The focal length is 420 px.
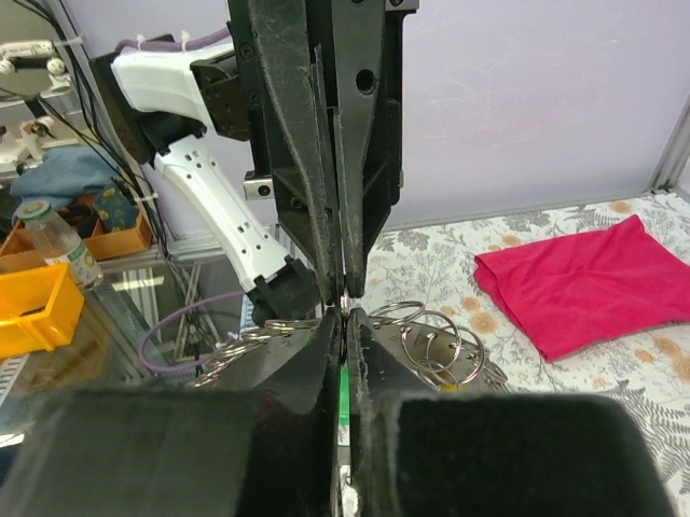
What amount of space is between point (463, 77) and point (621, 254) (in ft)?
1.28

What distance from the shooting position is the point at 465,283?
686mm

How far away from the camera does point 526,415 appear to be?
0.108 feet

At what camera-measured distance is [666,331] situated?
0.58 meters

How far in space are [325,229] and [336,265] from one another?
0.01m

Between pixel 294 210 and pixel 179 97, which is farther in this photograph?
pixel 179 97

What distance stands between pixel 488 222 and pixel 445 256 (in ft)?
0.42

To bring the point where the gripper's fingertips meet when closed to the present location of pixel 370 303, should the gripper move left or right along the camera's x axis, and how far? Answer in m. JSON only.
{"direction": "right", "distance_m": 0.035}

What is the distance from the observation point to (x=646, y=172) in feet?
2.83

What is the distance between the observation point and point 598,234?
72.7 centimetres

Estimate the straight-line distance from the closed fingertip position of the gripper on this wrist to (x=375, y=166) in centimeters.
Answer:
7.4

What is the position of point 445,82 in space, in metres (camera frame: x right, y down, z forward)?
(0.162, -0.302, 0.701)

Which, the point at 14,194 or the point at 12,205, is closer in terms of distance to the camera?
the point at 14,194

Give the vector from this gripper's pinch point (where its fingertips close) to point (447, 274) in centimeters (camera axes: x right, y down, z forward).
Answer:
(16.6, -0.1, 55.7)

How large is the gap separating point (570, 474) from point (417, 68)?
2.447 feet

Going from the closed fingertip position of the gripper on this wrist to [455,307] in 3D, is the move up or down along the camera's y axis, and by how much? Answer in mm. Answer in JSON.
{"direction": "down", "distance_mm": 50}

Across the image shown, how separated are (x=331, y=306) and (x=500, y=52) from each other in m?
0.69

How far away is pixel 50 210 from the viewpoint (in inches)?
26.06

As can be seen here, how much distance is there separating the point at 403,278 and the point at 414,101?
11.90 inches

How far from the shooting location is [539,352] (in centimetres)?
57.7

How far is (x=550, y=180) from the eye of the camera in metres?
0.85

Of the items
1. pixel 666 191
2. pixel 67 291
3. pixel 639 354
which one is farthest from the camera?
pixel 666 191

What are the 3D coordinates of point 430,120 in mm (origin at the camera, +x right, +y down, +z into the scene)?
(144, -253, 742)

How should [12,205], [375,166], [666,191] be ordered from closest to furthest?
[375,166], [666,191], [12,205]

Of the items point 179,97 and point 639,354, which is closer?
point 179,97

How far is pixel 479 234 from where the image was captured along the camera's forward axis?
77.5cm

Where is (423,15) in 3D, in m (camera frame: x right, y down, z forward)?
(0.112, -0.374, 0.630)
